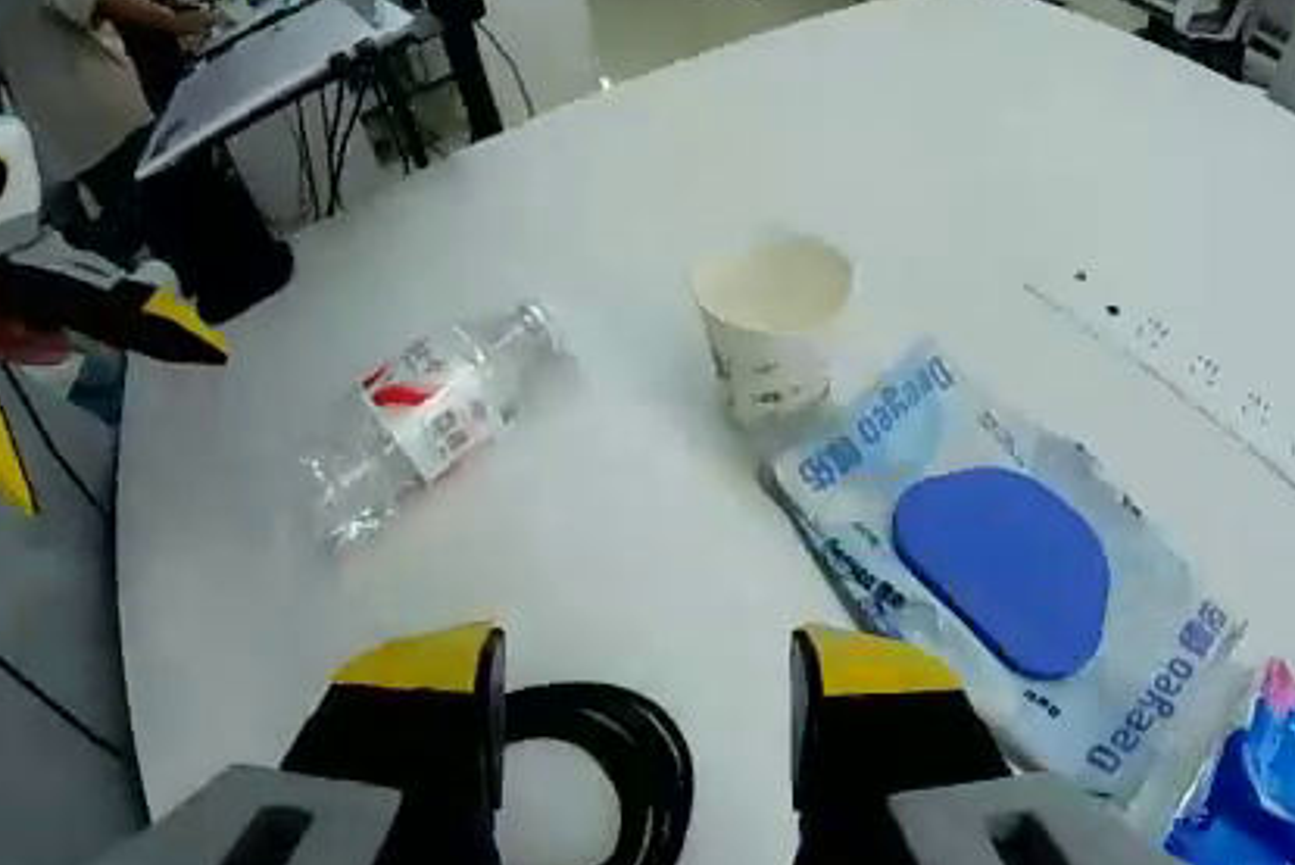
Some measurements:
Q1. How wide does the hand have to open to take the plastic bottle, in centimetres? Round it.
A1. 6 cm

